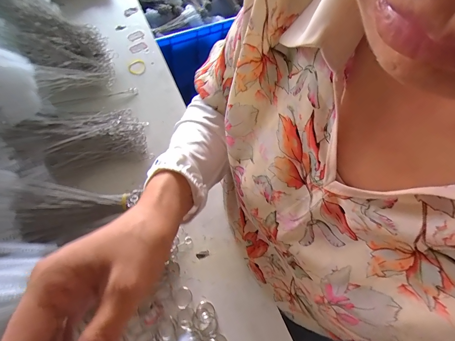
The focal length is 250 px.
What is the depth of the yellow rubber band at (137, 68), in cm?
53.6
